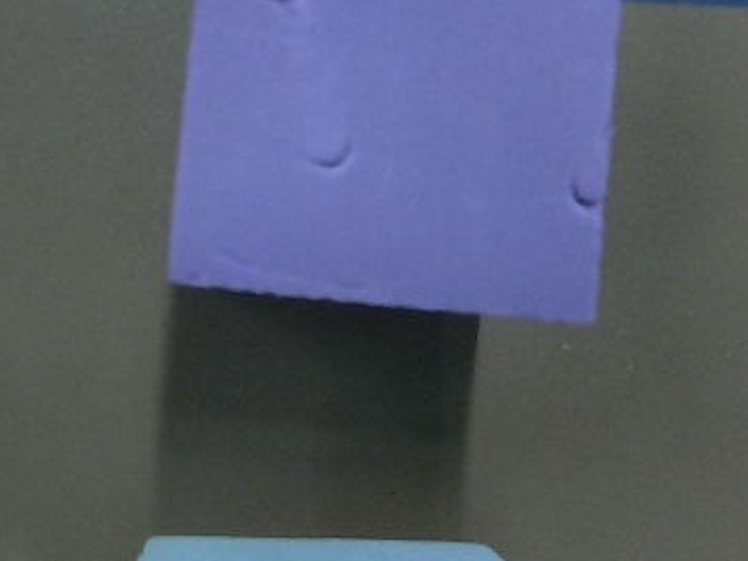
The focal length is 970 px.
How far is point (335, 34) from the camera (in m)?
0.136
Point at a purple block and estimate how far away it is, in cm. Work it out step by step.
Location: (404, 51)
Opposite edges: (191, 75), (609, 114)
Apparent span = √((609 − 191)² + (114 − 75)²) = 420 px
Real span ≈ 5.9 cm
Depth = focal length × real span / apparent span = 970 × 5.9 / 420 = 13.6 cm
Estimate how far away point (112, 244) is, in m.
0.195
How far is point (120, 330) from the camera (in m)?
0.195
